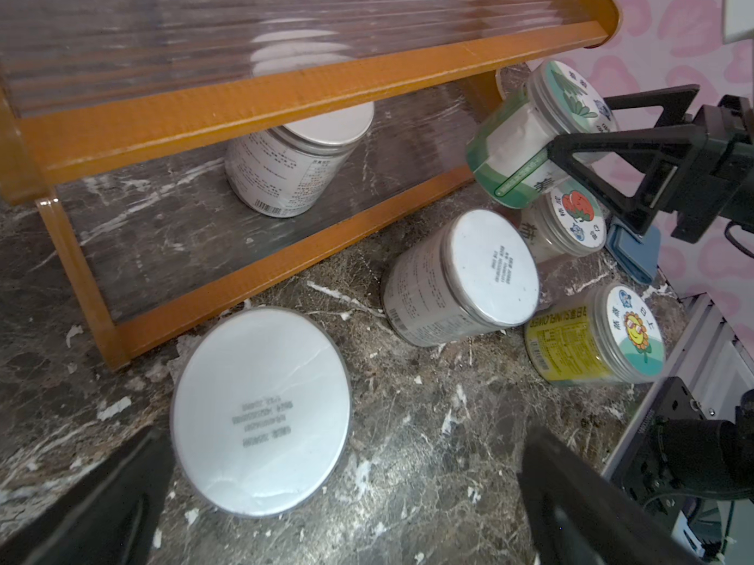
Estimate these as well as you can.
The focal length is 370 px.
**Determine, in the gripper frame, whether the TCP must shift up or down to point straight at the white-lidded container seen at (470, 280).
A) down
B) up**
A

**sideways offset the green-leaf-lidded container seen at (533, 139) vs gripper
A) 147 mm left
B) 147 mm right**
B

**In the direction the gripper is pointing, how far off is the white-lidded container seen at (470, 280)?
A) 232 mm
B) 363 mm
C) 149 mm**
C

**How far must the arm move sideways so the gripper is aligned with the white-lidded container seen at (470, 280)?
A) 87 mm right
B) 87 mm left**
A

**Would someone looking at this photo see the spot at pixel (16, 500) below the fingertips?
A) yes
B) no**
A

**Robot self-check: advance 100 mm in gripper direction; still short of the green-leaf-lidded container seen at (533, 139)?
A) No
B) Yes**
B

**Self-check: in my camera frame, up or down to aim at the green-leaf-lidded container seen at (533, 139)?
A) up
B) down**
A

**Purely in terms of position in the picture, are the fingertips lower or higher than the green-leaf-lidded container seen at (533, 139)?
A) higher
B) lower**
B

